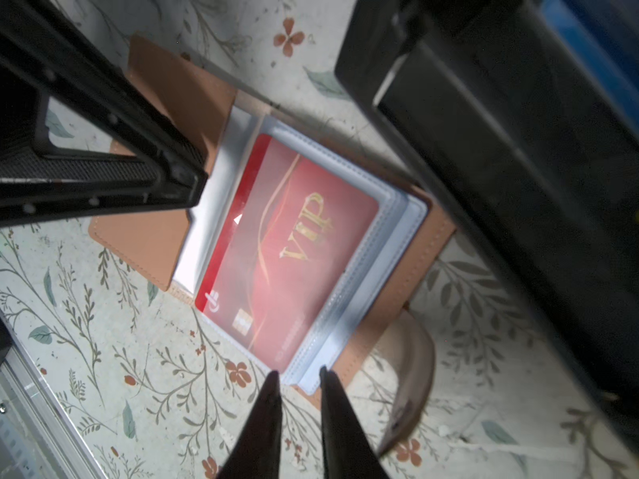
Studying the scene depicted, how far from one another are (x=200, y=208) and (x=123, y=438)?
0.186 m

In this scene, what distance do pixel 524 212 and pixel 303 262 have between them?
2.84 inches

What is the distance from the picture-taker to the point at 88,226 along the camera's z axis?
0.535ft

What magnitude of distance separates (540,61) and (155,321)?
0.677 ft

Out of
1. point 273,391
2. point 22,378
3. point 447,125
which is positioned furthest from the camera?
point 22,378

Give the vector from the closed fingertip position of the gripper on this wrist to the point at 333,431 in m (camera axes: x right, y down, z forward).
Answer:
(0.008, -0.005, -0.028)

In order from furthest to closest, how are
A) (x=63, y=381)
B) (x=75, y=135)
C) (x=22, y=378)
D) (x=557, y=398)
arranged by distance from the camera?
(x=22, y=378), (x=63, y=381), (x=75, y=135), (x=557, y=398)

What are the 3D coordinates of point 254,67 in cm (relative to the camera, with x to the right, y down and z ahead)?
(-2.8, -6.9, 11.3)

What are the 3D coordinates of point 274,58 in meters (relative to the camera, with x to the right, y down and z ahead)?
(-0.019, -0.070, 0.110)

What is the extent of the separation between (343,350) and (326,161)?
0.075 metres

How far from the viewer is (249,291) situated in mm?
119

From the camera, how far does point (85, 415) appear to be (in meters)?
0.203

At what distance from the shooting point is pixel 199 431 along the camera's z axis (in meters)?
0.165

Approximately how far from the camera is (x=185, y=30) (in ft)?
0.389

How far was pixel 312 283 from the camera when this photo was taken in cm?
11.1

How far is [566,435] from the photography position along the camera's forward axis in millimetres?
105

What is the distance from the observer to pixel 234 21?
11.1 cm

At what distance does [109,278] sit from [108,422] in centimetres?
11.2

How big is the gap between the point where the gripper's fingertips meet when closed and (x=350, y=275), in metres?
0.041

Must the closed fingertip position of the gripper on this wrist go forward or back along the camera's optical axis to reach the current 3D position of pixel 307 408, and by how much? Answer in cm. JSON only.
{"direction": "forward", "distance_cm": 4.1}

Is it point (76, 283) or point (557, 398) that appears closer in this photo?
point (557, 398)

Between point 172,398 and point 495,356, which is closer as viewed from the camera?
point 495,356

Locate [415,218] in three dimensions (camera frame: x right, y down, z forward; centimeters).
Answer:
(3.5, -0.7, 10.0)

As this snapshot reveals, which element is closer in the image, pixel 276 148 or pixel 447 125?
pixel 447 125

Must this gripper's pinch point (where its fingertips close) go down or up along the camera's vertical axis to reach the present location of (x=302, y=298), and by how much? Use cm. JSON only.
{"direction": "up", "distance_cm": 2.6}

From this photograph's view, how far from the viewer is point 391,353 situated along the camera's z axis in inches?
4.61

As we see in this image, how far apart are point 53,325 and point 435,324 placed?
10.41 inches
